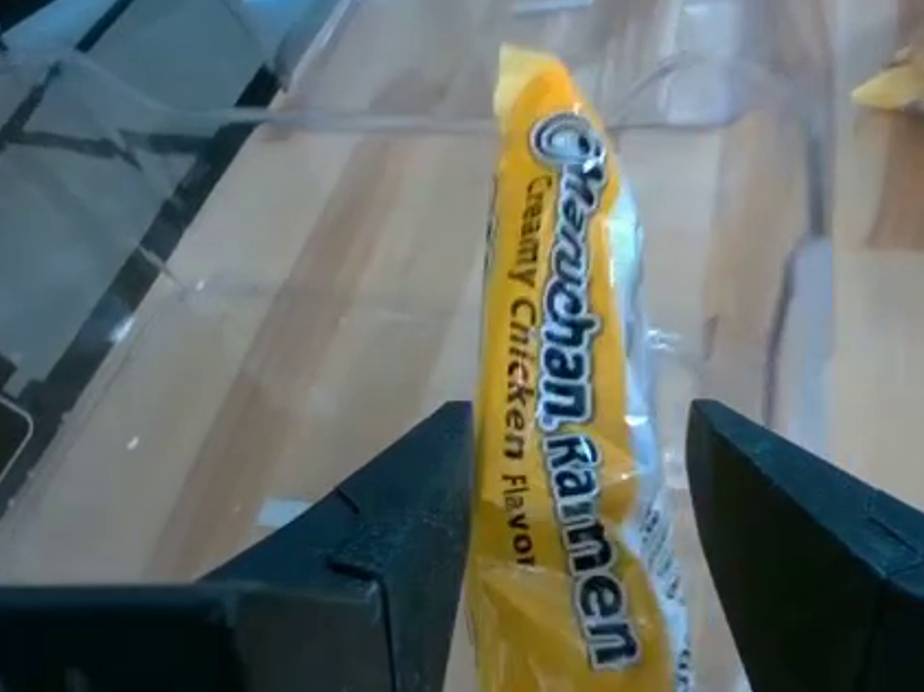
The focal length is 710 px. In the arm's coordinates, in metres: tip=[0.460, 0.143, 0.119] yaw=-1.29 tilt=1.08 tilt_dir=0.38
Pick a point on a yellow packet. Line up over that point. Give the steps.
Yellow packet: pixel (574, 587)
Spot straight below the gripper: (596, 440)
Offset right in the image ≈ -0.004 m
Offset up in the image ≈ -0.024 m
Image right, in the arm's axes = (cos(yaw), sin(yaw)) = (cos(-1.29), sin(-1.29)) = (0.277, -0.961)
Image up, in the arm's axes = (-sin(yaw), cos(yaw)) = (0.961, 0.277)
Move = offset right · image right + offset up · image up = -0.004 · (0.277, -0.961) + (-0.024) · (0.961, 0.277) = (-0.024, -0.003) m
Target = tip + move = (0.460, 0.143) + (-0.024, -0.003) = (0.436, 0.140) m
Length of the move = √((-0.024)² + (-0.003)²) = 0.024 m
Lined up to begin with (within 0.02 m)? 0.024 ≥ 0.02, so no
